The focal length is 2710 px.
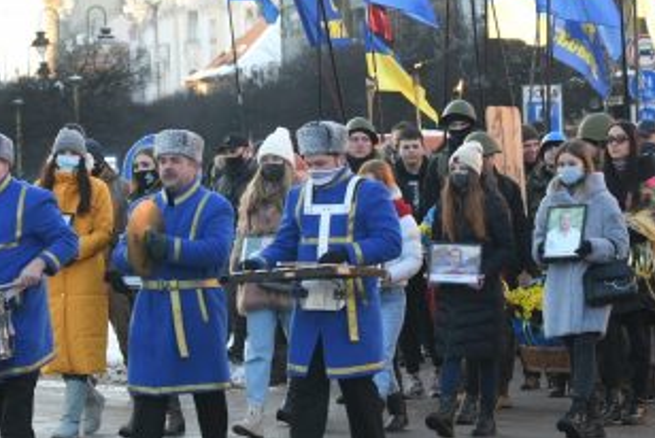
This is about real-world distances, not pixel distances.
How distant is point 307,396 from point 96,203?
337cm

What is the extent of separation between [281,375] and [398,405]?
3294 millimetres

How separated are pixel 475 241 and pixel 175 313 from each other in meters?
2.94

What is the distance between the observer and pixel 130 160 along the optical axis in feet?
53.4

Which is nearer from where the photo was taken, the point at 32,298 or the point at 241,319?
the point at 32,298

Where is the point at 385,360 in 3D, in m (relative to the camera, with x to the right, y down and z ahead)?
(0.28, 0.69, 13.13)

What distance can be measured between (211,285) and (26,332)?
3.04ft

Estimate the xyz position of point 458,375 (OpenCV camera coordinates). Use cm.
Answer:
(72, 85, 1482)

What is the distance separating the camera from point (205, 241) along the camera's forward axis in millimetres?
12259

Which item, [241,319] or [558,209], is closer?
[558,209]

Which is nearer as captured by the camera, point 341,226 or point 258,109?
point 341,226

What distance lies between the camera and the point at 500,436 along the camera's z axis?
1474 centimetres

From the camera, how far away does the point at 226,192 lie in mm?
18179

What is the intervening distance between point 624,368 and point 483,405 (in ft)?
3.28

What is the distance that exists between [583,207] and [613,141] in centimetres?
173

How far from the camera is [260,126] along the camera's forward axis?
255 ft

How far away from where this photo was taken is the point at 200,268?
40.6ft

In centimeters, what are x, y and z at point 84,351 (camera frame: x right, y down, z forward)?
(-135, 74, 1501)

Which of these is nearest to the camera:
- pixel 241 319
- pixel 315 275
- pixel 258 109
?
pixel 315 275

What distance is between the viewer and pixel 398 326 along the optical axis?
15.2 meters

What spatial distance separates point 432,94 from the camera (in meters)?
58.3

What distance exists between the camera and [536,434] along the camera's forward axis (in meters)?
14.9

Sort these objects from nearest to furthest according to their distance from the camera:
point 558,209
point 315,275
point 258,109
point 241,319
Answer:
point 315,275, point 558,209, point 241,319, point 258,109
